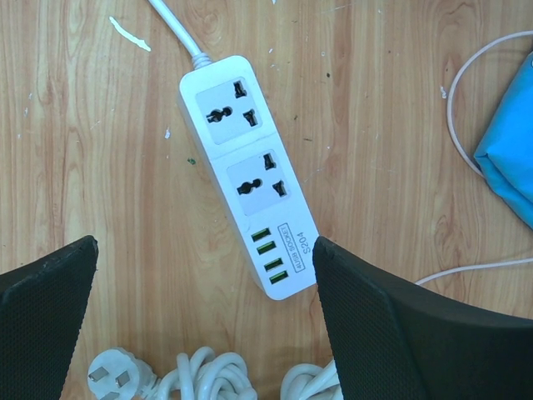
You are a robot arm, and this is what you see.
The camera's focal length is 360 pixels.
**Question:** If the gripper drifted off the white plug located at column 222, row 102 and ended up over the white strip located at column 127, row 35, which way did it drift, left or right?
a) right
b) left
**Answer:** b

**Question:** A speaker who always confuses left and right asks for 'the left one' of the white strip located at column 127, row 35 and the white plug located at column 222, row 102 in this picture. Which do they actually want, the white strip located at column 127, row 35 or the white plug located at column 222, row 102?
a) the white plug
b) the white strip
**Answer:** a

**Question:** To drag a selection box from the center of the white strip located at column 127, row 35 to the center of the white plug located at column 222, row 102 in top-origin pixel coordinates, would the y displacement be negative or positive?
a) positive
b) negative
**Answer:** a

